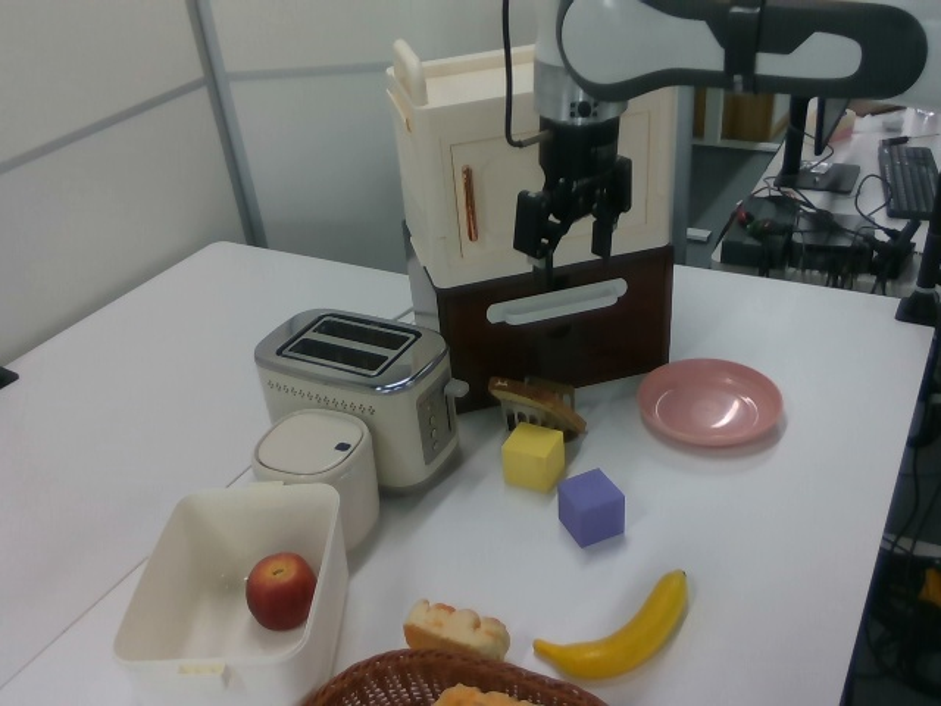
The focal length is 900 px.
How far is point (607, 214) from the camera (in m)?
0.910
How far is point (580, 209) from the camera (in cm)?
87.0
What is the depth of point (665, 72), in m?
0.646
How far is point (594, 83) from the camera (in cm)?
67.5
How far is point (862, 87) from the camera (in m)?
0.590
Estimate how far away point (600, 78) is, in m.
0.668
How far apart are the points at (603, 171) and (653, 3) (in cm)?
22.6
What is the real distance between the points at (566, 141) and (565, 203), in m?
0.064
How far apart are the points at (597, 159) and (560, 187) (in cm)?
4.4
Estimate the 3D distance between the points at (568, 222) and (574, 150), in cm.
7.4
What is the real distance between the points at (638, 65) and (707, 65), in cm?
4.9
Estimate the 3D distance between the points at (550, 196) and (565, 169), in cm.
3.0
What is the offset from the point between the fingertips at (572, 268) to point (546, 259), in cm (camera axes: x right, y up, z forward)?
-3.2, 0.4, -5.0
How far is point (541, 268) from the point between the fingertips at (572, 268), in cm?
6.1
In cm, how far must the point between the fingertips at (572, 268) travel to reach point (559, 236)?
6.8
